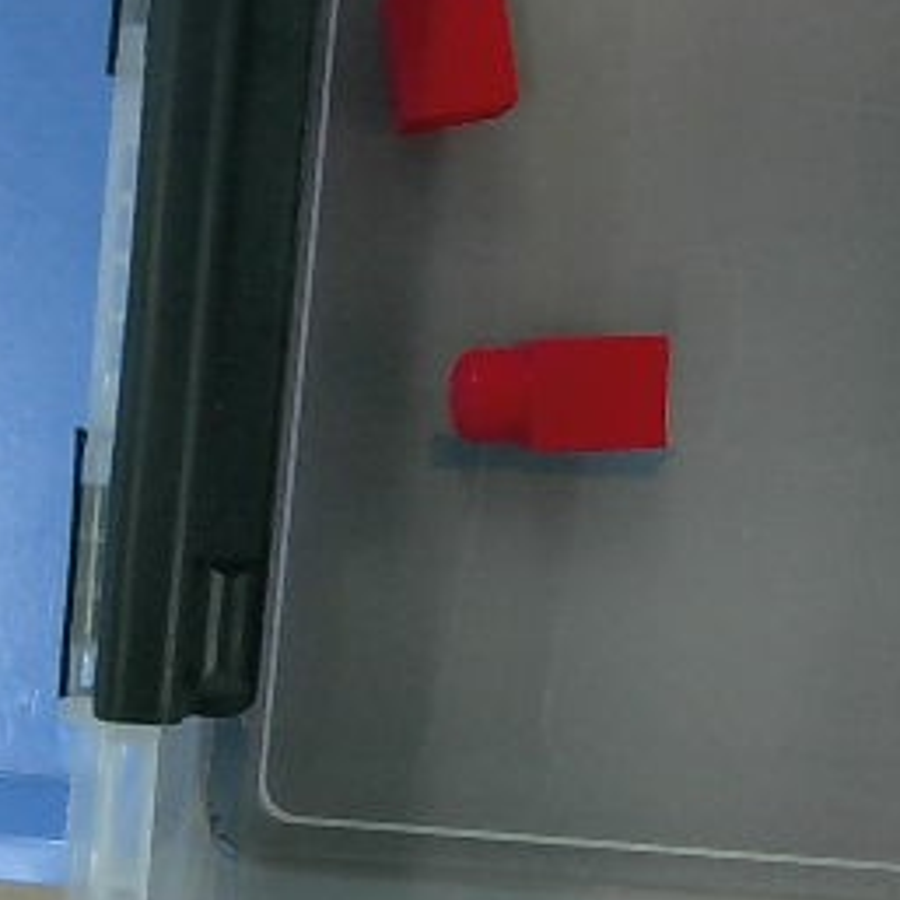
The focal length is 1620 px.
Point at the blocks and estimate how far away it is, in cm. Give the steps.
Pixel: (565, 397)
Edge pixels: (450, 393), (670, 393)
Apparent span = 670 - 450 = 220 px
Physical span ≈ 6.0 cm
Distance from the camera = focal length · physical span / apparent span = 1620 · 6.0 / 220 = 44.2 cm
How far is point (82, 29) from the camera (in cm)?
46.0
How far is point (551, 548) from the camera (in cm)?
48.3
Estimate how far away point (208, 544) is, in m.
0.308
